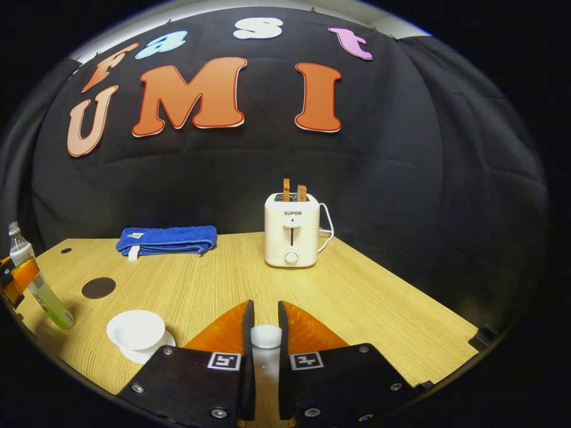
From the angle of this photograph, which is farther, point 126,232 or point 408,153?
point 408,153

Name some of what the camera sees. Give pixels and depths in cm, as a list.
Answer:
- teacup lid [266, 336]: 8.6 cm
- open teacup [137, 330]: 12.4 cm

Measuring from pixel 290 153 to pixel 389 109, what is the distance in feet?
1.58

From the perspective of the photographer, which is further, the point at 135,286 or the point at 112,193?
the point at 112,193

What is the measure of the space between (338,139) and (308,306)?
0.60m

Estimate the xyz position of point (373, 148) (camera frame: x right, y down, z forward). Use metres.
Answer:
(0.351, -0.289, 0.650)

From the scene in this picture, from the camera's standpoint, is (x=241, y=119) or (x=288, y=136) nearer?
(x=241, y=119)

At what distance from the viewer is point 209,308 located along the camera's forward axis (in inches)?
10.83

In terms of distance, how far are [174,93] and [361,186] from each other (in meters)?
0.78

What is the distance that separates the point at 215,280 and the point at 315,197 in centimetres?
47.3

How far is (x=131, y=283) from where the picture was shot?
11.73 inches

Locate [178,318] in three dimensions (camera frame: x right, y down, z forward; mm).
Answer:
(-170, 196, 231)

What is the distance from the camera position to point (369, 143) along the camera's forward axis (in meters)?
0.64

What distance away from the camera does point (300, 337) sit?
0.08 metres

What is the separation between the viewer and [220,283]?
0.36m

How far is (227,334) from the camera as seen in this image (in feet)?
0.27

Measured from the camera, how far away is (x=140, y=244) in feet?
1.55

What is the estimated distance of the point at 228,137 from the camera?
0.54 m
